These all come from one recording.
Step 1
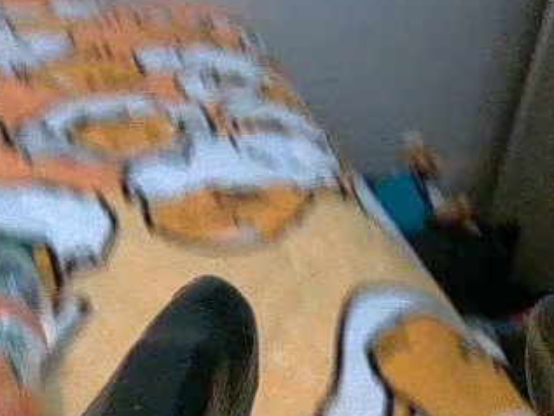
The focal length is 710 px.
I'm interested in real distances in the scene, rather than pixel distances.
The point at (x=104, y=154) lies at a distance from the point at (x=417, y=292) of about 0.293m.
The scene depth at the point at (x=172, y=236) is 0.481m.
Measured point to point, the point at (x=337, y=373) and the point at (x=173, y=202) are 0.215m apart.
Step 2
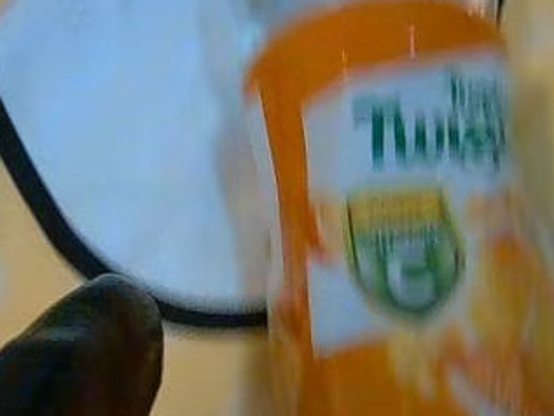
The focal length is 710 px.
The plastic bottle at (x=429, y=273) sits 0.104m from the camera.
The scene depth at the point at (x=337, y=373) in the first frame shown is 0.367m.
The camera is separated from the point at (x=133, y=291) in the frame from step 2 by 0.101m.
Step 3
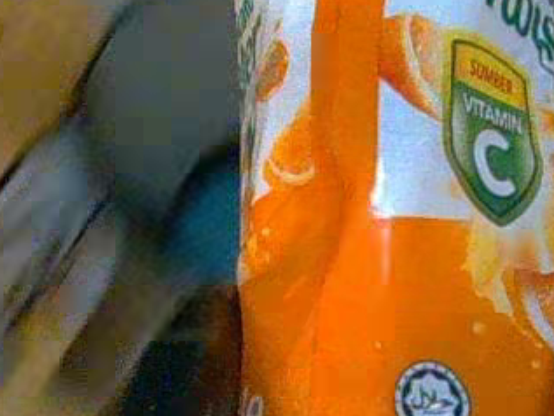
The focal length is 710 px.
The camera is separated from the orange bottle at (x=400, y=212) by 0.080m.
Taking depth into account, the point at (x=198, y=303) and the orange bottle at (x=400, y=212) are 0.027m apart.
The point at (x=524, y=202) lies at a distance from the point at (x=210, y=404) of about 0.044m.
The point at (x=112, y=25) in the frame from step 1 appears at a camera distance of 1.064m.
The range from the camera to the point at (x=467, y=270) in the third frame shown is 0.078m.
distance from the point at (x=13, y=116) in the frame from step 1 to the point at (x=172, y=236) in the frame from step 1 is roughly 0.281m
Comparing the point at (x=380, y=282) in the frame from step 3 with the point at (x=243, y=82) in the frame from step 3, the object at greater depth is the point at (x=243, y=82) in the frame from step 3.
